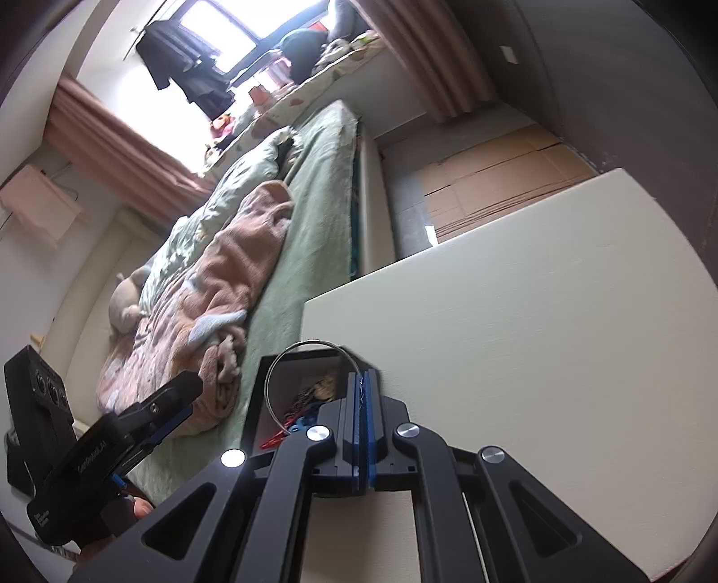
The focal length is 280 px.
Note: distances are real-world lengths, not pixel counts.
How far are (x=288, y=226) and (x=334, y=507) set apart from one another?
0.499 meters

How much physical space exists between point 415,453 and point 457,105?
1.660m

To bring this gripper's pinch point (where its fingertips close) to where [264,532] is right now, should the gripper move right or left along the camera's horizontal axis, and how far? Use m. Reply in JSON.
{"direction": "left", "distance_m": 0.021}

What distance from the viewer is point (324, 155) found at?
2.356ft

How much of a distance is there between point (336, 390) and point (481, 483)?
17.3cm

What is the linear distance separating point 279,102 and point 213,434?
1.720 metres

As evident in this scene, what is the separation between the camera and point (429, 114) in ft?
4.080

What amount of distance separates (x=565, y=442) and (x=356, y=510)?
172 millimetres

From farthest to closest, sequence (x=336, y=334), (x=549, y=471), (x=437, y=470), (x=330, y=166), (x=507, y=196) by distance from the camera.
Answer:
(x=507, y=196) > (x=330, y=166) > (x=336, y=334) > (x=549, y=471) > (x=437, y=470)

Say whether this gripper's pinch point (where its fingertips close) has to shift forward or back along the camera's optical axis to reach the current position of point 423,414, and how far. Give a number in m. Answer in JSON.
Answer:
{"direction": "forward", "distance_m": 0.076}

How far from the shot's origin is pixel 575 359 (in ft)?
0.495

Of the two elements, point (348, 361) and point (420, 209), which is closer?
point (348, 361)

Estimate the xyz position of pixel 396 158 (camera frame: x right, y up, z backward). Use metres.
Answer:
(0.214, 0.843, -1.389)

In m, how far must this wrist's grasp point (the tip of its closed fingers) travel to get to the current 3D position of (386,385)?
0.117

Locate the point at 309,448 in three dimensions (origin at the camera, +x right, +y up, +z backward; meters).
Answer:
(-0.014, -0.041, -0.072)

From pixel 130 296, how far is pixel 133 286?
0.234ft

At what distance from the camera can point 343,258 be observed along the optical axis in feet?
1.730

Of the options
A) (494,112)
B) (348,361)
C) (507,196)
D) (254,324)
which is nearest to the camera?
(348,361)

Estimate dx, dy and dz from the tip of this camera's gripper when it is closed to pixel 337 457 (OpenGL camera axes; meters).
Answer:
(-0.007, -0.008, 0.056)

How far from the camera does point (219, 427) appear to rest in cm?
34.8

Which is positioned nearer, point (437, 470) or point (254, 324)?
point (437, 470)

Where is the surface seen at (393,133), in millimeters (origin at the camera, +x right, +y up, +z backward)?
(213, 1065, -1441)

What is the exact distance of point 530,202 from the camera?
2.445 ft

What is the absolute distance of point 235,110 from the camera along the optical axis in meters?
1.866

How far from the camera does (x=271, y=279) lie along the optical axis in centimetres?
47.2

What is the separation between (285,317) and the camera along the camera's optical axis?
38.5 centimetres

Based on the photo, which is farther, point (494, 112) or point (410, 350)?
point (494, 112)
